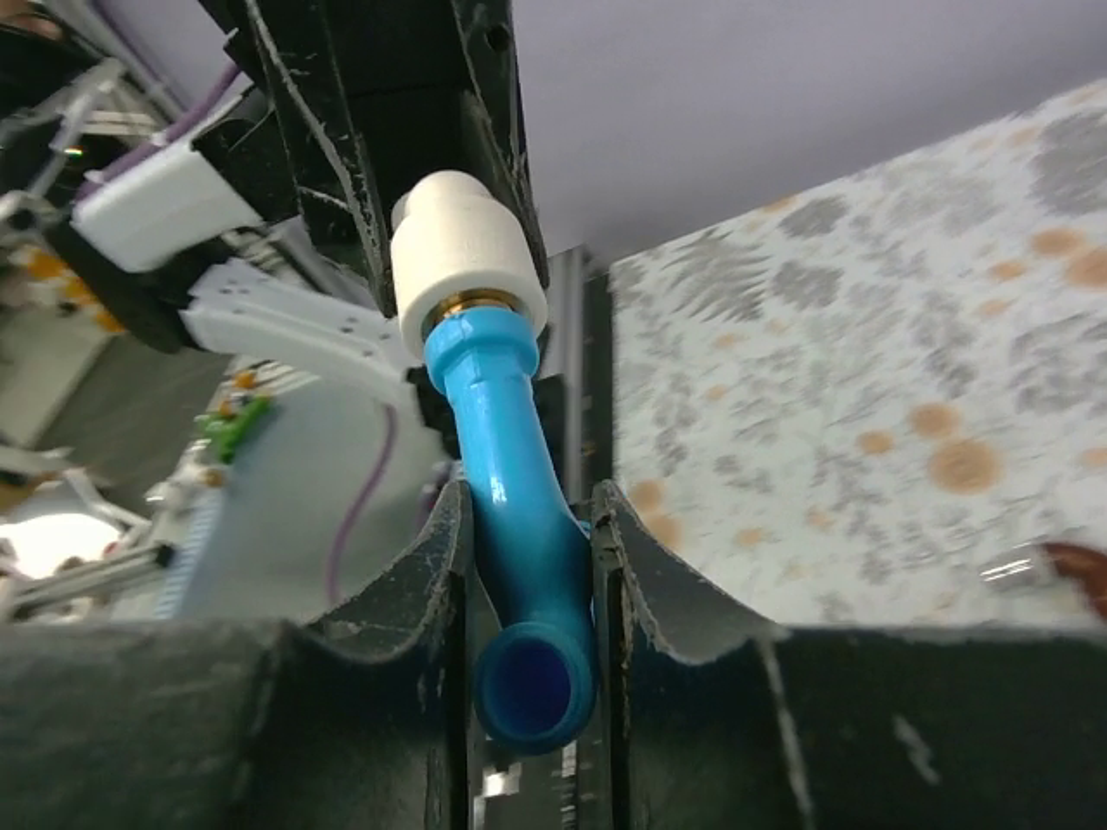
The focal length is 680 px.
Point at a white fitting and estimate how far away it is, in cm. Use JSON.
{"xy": [459, 242], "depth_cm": 16.4}
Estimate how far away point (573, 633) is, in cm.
12.0
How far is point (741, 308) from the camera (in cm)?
59.5
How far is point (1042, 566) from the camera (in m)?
0.344
